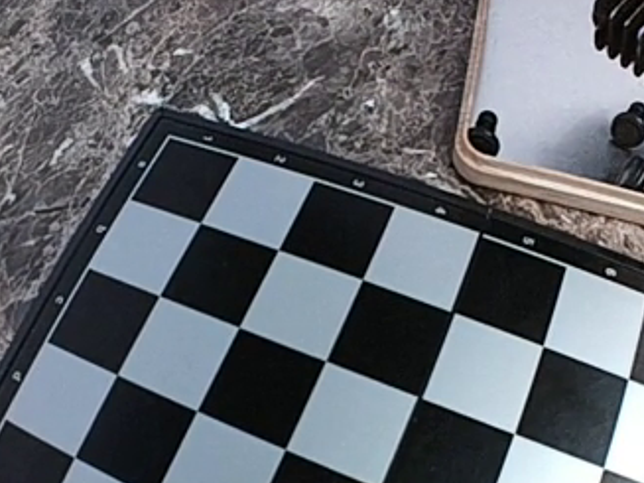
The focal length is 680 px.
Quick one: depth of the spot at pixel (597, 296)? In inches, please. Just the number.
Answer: 8.7
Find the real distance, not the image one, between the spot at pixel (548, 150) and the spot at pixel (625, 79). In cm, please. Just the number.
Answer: 6.4
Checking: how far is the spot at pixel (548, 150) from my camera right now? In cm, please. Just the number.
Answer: 26.9
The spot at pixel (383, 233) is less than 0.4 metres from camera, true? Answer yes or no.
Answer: Yes
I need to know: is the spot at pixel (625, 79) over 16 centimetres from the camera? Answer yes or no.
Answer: Yes
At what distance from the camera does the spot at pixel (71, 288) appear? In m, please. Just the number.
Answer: 0.236
